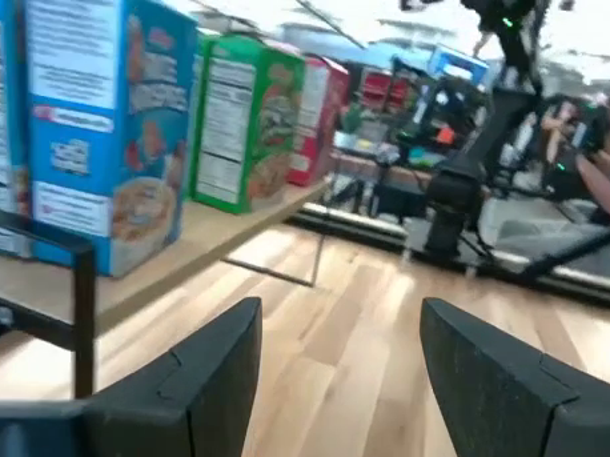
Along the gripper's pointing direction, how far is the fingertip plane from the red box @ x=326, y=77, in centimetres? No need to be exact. Still 34 cm.
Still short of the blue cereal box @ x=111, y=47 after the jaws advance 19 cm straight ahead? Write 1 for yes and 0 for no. 0
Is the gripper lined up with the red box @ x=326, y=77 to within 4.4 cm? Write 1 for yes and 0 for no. 0
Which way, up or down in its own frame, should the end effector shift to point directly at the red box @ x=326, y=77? In the gripper's own frame, the vertical direction toward the red box @ x=326, y=77 is up.
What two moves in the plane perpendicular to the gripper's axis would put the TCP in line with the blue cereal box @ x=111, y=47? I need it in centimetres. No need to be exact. Move 8 cm to the left and 7 cm up.
